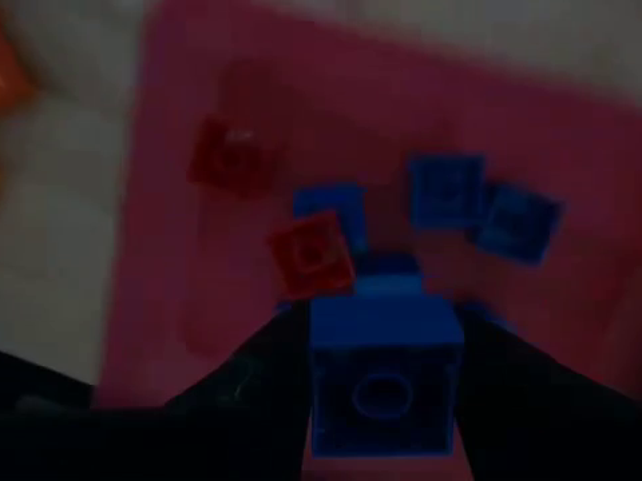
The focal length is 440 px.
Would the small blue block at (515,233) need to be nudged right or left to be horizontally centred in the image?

left

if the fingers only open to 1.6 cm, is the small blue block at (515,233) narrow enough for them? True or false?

false

